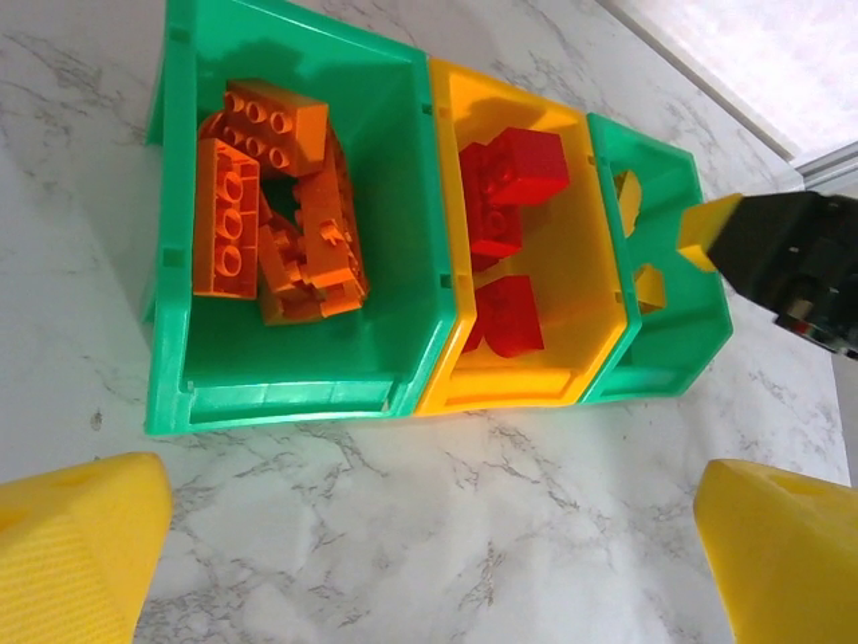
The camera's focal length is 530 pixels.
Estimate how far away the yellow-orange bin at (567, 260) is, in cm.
30.8
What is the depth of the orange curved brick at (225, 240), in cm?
22.5
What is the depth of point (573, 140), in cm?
32.4
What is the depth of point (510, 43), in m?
0.435
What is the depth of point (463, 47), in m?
0.402
